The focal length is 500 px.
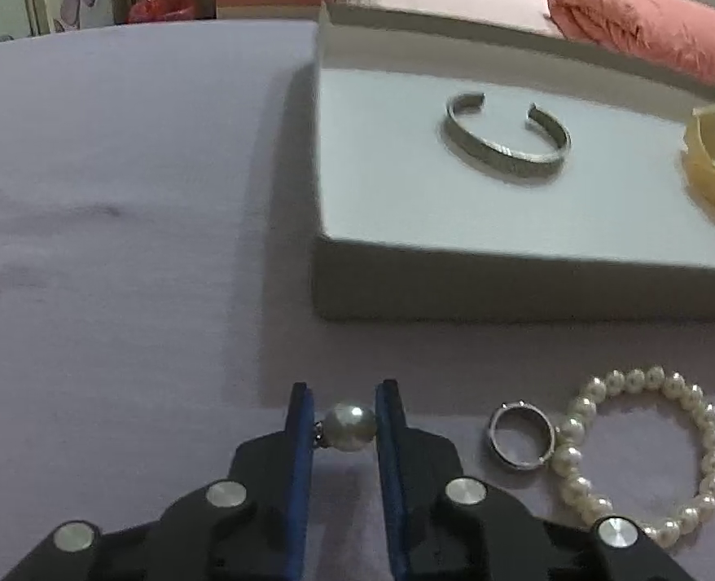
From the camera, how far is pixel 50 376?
0.137 meters

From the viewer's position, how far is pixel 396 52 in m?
0.283

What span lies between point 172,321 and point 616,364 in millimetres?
155

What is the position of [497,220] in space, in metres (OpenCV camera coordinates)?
(0.059, -0.029, 0.203)

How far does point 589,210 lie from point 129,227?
0.203 metres

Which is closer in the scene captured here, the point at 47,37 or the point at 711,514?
the point at 711,514

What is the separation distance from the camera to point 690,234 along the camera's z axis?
0.714 ft

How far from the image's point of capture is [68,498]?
0.114 metres

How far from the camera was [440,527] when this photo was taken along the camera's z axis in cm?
7.7

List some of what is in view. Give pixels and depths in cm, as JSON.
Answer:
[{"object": "purple cloth", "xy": [22, 315], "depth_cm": 14.9}]

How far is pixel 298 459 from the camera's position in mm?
91

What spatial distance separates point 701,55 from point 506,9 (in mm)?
621

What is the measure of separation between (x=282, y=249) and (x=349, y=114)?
9.9cm

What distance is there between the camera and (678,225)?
221mm

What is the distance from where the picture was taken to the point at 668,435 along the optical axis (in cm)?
14.5

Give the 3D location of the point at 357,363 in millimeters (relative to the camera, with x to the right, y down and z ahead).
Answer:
(0, 23, 154)

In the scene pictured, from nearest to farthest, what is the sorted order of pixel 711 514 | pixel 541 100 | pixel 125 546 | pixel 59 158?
pixel 125 546
pixel 711 514
pixel 59 158
pixel 541 100

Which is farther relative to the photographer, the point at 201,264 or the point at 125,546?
the point at 201,264
